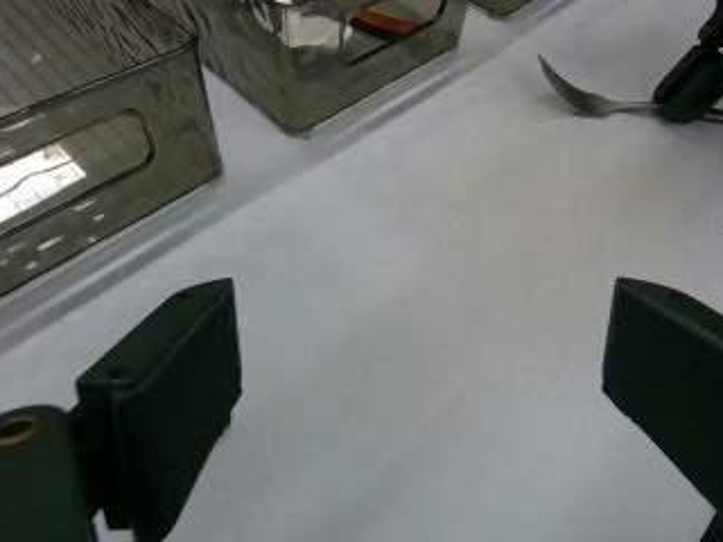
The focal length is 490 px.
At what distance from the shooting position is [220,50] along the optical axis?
0.28 metres

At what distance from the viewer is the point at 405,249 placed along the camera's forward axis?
9.56 inches

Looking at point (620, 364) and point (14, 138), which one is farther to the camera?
point (14, 138)

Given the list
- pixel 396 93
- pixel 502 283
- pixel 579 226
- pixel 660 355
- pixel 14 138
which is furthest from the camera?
pixel 396 93

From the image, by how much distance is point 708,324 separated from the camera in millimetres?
73

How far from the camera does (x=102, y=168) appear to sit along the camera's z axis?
257mm

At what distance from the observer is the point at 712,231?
260 millimetres

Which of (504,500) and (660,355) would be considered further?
(504,500)

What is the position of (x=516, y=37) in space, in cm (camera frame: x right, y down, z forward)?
(11.2, -16.9, 34.7)

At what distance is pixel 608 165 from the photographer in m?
0.28

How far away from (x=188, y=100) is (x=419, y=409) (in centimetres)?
16.5

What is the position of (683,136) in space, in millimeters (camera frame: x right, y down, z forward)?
(206, -86, 302)

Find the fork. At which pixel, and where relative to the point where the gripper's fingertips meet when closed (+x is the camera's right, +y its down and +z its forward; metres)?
(584, 102), offset (0.128, -0.115, 0.195)

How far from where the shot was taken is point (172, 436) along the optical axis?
0.07 meters

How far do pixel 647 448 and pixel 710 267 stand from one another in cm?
11.2

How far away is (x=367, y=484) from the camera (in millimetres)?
184

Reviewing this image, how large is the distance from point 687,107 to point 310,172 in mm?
238

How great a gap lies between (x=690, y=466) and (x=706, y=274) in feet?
0.70
